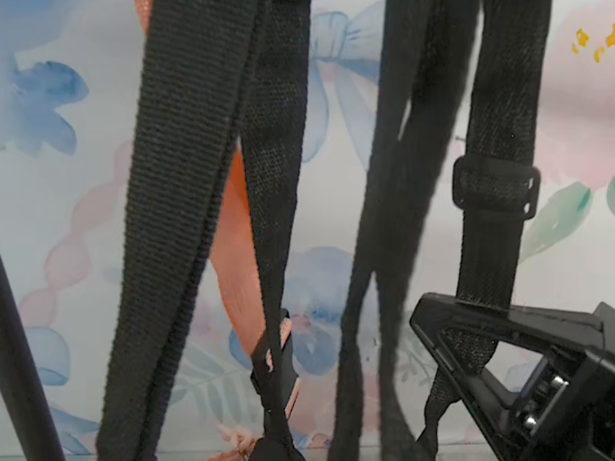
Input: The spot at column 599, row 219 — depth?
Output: 48.3 centimetres
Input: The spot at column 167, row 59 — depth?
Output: 13.5 centimetres
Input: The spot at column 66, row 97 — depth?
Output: 42.7 centimetres
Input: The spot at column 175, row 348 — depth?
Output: 13.4 centimetres
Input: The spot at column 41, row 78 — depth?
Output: 42.2 centimetres
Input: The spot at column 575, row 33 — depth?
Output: 41.7 centimetres
